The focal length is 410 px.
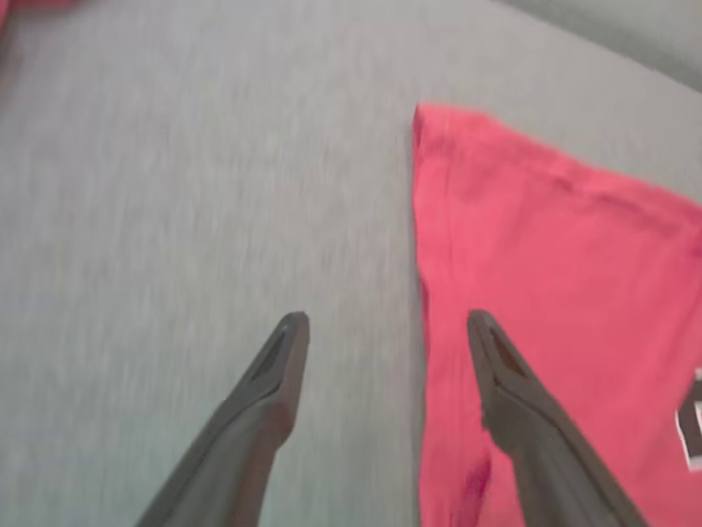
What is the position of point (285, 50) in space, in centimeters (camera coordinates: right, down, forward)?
(-3.0, -9.9, 19.9)

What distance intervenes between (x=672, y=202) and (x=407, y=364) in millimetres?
206

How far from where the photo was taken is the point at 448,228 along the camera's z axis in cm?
17.6

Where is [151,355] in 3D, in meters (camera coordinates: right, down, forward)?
(-0.061, 0.028, 0.129)

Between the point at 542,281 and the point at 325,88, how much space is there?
5.26 inches

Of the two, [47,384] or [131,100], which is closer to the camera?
[47,384]

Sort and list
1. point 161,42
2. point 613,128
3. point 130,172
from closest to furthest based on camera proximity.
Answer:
point 130,172, point 161,42, point 613,128

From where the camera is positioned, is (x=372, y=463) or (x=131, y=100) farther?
(x=131, y=100)

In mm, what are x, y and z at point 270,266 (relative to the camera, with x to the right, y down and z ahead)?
(-29, 1, 150)

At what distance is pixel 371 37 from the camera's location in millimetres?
222

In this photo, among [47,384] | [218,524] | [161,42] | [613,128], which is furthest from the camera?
[613,128]

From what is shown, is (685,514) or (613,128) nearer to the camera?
(685,514)

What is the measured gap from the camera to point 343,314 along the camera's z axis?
0.150 meters

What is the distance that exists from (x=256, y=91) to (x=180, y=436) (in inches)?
5.48

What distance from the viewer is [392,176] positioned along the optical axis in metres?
0.183

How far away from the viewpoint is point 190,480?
0.063 metres

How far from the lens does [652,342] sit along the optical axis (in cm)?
18.3

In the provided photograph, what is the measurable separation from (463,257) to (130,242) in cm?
12.5

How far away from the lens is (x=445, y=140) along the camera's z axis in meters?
0.190

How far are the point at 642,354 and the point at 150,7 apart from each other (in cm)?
27.2

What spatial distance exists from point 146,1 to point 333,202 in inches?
4.89

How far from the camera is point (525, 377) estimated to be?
8.0 centimetres

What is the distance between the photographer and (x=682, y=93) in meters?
0.325
